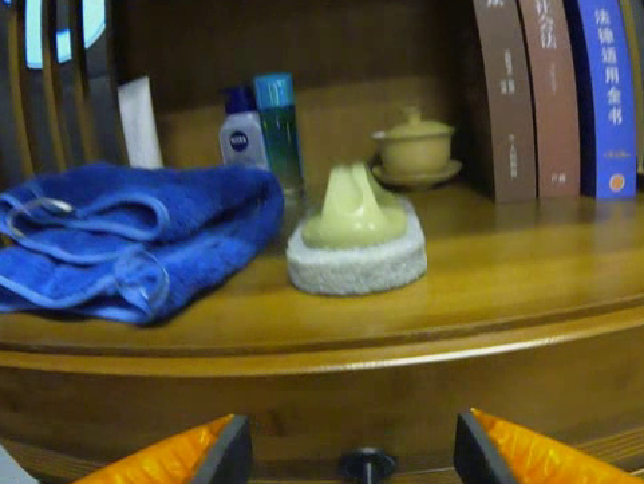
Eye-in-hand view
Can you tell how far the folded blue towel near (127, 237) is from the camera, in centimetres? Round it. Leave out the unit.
23
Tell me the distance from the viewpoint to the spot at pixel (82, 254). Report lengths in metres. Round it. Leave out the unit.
0.22
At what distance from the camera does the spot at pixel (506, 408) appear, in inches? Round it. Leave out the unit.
6
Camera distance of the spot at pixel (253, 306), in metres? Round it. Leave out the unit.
0.21
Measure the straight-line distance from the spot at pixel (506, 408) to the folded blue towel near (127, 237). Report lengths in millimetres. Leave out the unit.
211
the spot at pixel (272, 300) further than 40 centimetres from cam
no
